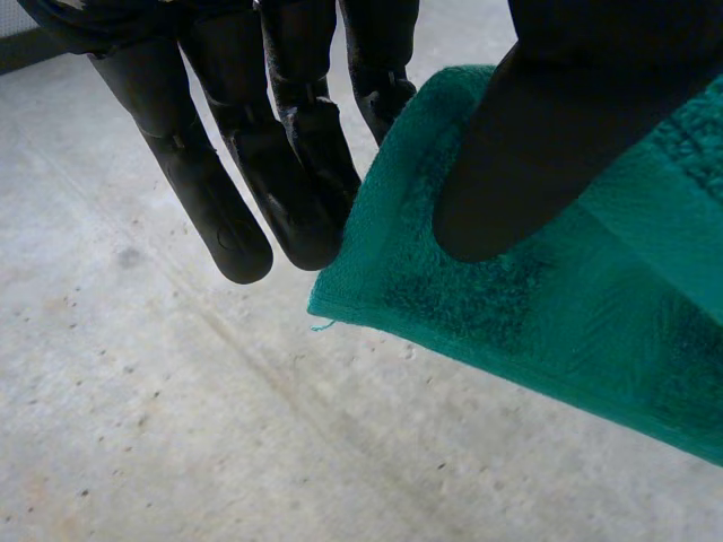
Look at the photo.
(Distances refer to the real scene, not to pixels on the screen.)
The distance from the spot at pixel (83, 272) to the spot at pixel (392, 440) is 59.9 centimeters.
In camera coordinates, the spot at pixel (392, 440) has a depth of 63.0 centimeters.
The nearer to the camera, of the spot at pixel (83, 272) and the spot at pixel (435, 416), is the spot at pixel (435, 416).
Comparing the spot at pixel (285, 464) with the spot at pixel (111, 128), the nearer to the camera is the spot at pixel (285, 464).
distance from the spot at pixel (111, 128) to the spot at pixel (435, 416) is roughly 93.8 centimeters
